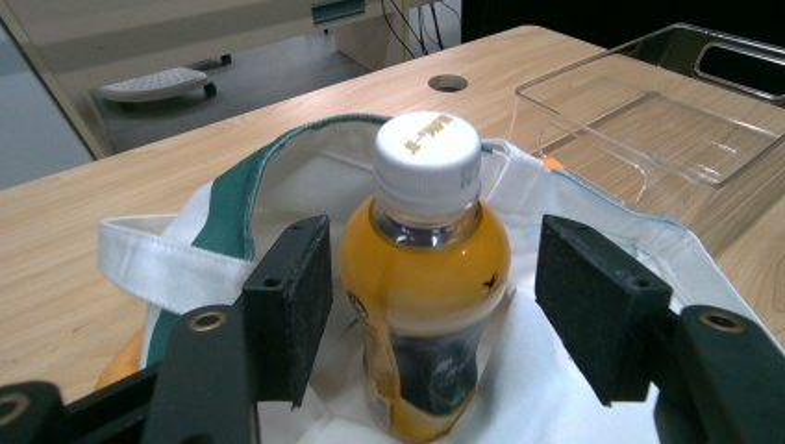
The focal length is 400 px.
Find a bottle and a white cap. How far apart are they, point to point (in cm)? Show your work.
Bottle: pixel (423, 241), depth: about 11.8 cm
White cap: pixel (426, 154), depth: about 10.3 cm
Gap in the image plane: about 2.3 cm
Depth gap = 11.8 - 10.3 = 1.5 cm
Distance = sqrt(gap in the image plane^2 + depth gap^2) = sqrt(2.3^2 + 1.5^2) = 2.7 cm
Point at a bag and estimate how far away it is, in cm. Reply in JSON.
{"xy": [178, 258], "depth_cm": 14.3}
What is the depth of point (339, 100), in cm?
47.4
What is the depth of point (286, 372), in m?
0.07
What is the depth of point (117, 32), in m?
1.12
